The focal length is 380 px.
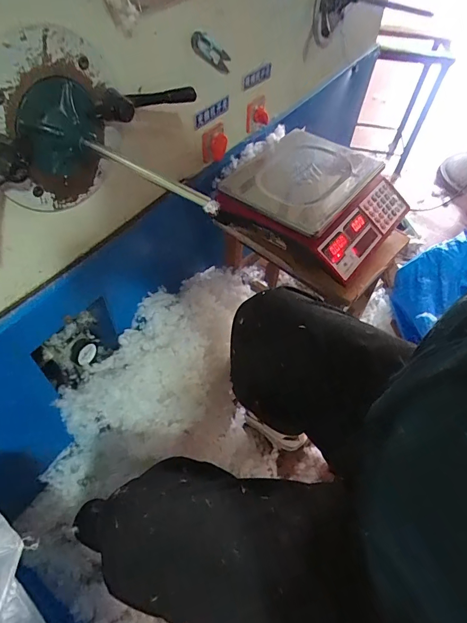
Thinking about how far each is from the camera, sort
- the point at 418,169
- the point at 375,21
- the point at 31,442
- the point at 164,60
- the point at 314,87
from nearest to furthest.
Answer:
the point at 164,60 < the point at 31,442 < the point at 314,87 < the point at 375,21 < the point at 418,169

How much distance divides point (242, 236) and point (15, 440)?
22.40 inches

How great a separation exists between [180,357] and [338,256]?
34.3 centimetres

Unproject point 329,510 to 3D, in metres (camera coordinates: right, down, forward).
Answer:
(0.103, 0.215, 0.409)

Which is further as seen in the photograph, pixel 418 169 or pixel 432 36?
pixel 418 169

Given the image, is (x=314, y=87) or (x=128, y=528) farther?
(x=314, y=87)

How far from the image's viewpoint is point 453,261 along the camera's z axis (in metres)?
1.145

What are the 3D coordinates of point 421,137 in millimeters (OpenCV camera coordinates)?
(829, -768, 1677)

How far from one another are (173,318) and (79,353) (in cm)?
18.9

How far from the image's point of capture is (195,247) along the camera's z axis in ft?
2.821

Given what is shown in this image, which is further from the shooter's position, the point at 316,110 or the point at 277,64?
the point at 316,110

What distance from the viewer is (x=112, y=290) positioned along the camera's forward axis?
757mm

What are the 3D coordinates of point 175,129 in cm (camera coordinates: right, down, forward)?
(-9.7, -30.7, 64.0)

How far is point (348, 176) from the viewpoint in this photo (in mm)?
766

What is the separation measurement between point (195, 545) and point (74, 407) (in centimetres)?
39.8

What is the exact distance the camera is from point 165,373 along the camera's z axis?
67.0 cm

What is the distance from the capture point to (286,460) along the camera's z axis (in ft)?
2.884

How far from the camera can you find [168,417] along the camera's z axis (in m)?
0.678

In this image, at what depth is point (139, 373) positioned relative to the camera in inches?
25.91

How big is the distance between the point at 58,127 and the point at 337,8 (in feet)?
2.402

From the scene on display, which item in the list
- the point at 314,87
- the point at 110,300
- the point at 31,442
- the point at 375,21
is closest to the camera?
the point at 31,442

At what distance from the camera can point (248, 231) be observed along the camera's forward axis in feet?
2.632

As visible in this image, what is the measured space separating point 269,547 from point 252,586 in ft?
0.119
